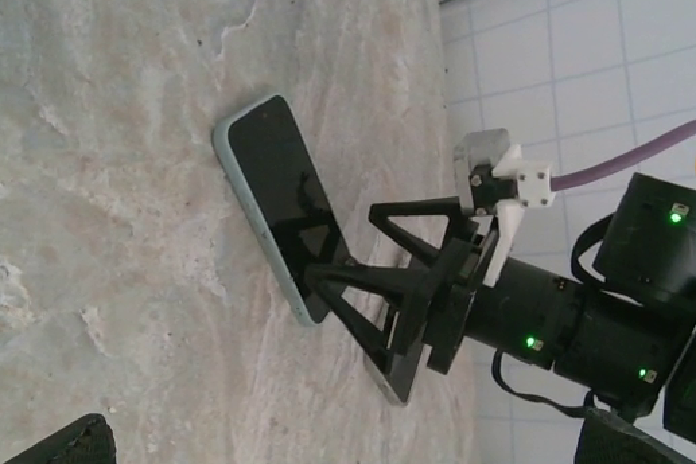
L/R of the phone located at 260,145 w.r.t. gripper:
Left
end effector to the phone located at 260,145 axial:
25 centimetres
